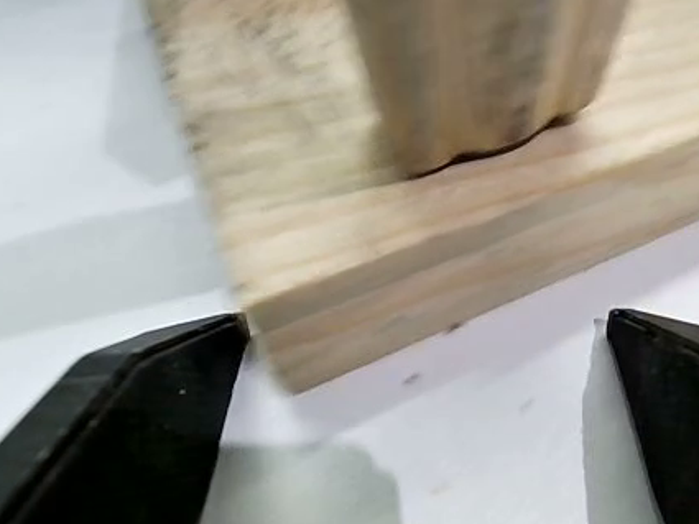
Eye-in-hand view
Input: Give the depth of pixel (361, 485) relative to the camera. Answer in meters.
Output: 0.090
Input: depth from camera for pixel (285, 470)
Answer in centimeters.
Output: 9.4
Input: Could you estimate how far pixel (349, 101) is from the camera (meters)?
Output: 0.106
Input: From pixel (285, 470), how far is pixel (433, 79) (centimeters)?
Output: 7.3
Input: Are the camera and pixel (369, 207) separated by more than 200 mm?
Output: no
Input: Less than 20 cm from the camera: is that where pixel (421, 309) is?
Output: yes
